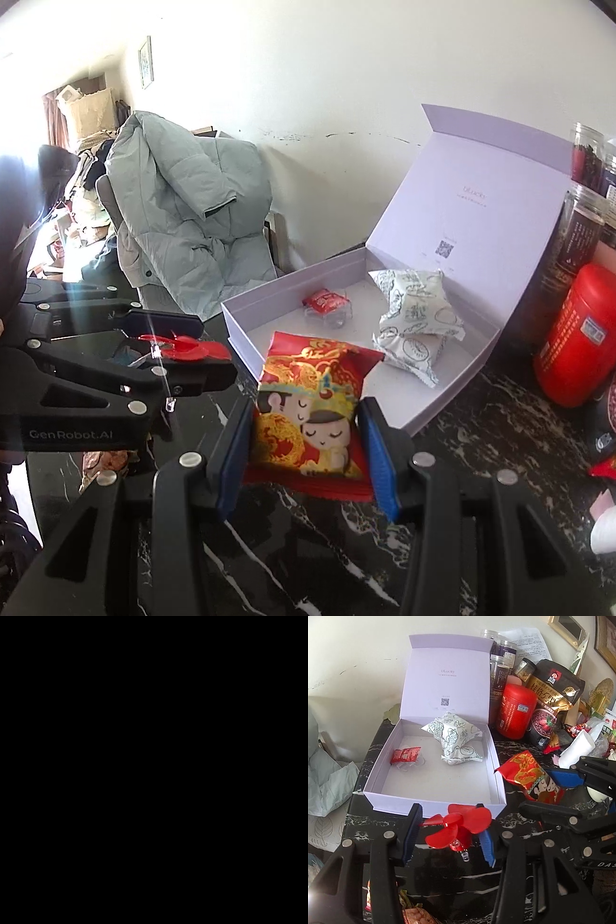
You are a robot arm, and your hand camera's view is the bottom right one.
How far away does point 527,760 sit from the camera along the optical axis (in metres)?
0.126

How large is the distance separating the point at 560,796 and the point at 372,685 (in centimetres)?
64.3

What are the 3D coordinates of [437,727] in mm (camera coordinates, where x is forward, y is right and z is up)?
(274, -47, 84)

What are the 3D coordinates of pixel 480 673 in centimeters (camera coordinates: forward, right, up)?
(32.5, 5.7, 25.6)

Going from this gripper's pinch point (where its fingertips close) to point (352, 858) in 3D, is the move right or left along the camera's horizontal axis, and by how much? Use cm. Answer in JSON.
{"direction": "left", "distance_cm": 4.2}

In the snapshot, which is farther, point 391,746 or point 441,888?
point 391,746

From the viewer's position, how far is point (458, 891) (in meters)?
0.163

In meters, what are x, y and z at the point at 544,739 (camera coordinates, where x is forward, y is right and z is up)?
(0.396, 0.261, 0.093)

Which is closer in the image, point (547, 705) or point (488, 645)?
point (488, 645)

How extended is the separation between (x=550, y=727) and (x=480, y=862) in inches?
15.44

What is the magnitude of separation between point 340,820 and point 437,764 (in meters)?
0.509

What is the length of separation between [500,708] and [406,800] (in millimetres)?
359

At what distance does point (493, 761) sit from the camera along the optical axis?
0.293 m

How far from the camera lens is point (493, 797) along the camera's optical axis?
0.267 metres

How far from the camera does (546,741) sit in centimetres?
39.2

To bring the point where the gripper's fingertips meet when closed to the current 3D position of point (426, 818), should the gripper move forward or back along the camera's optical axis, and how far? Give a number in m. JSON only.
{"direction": "forward", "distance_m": 0.106}

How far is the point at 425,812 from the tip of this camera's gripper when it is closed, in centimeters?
11.2

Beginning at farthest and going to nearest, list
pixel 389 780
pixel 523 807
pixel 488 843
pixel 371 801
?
1. pixel 389 780
2. pixel 371 801
3. pixel 523 807
4. pixel 488 843

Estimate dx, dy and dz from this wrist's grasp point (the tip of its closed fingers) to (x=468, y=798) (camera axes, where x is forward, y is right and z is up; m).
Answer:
(0.143, 0.025, -0.020)

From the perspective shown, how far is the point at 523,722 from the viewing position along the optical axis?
1.247 feet

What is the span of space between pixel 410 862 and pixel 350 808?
0.524 feet

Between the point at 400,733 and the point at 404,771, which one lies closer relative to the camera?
the point at 404,771

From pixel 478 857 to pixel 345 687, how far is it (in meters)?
0.717

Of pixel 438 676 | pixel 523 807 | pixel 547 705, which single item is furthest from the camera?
pixel 547 705

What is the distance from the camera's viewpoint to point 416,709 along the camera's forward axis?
0.329m

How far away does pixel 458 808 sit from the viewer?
0.114 metres

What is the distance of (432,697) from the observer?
12.85 inches
